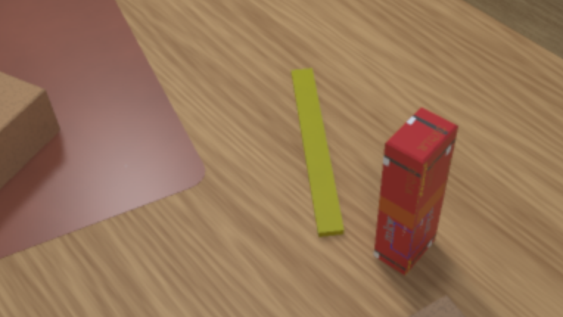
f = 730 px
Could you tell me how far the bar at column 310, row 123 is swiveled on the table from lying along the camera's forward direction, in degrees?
3
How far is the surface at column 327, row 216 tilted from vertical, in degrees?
90
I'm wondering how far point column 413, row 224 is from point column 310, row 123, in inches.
4
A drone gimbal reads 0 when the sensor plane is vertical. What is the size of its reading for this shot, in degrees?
48
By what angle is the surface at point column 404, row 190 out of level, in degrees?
90
